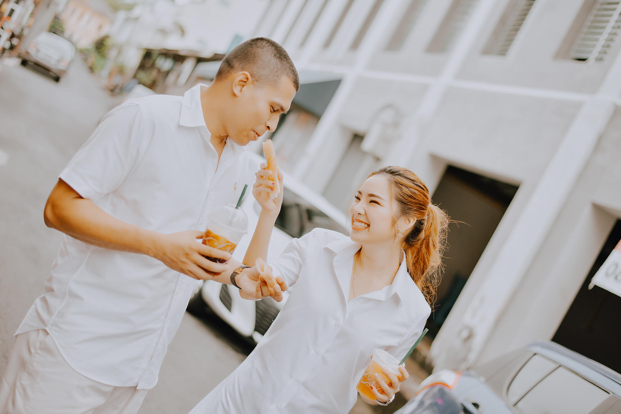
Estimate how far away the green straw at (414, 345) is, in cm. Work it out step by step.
Edges: (427, 328), (400, 365)
Physical size: about 20.0 cm
Size in the image = sqrt((427 - 400)^2 + (365 - 328)^2) = 46 px
Focal length: about 470 px
Depth = focal length * physical size / size in the image = 470 * 20.0 / 46 = 204.3 cm
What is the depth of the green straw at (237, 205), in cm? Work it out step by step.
Edges: (247, 184), (231, 222)
Physical size: about 16.3 cm
Size in the image = sqrt((247 - 231)^2 + (222 - 184)^2) = 41 px
Depth = focal length * physical size / size in the image = 470 * 16.3 / 41 = 186.9 cm
